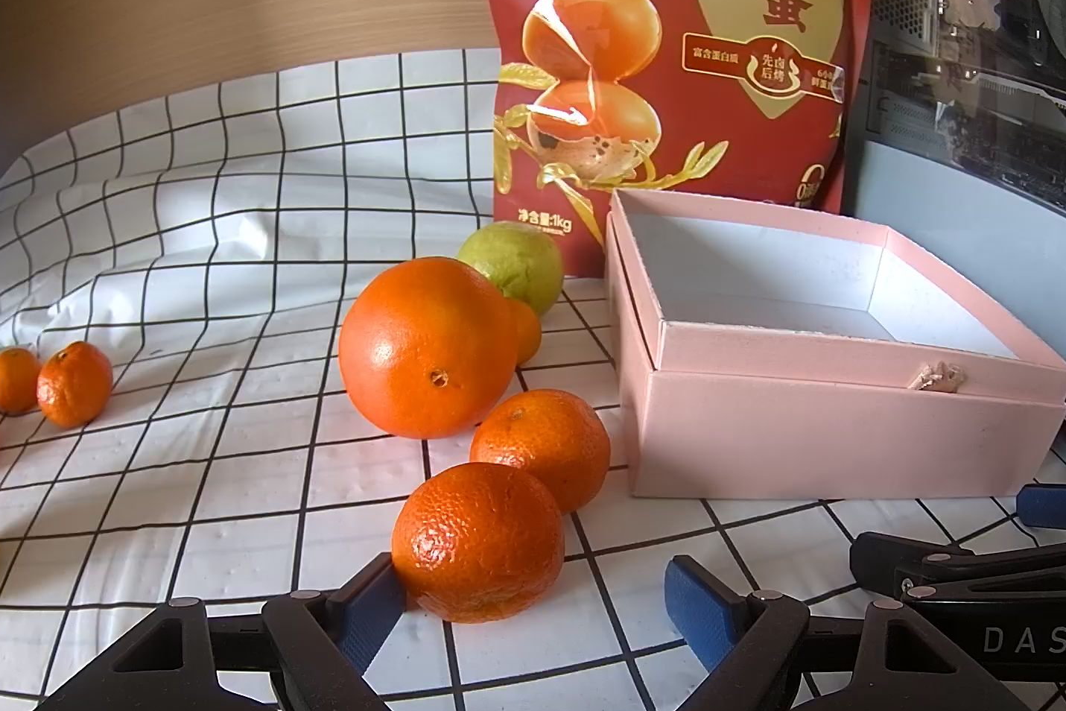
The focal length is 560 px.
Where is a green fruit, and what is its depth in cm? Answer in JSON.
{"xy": [515, 257], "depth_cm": 26.3}
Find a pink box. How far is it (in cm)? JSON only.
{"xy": [776, 337], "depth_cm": 15.4}
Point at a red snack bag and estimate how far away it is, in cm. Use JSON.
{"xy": [656, 65], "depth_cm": 27.3}
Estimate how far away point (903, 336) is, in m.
0.292
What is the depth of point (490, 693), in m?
0.134
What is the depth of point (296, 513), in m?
0.185
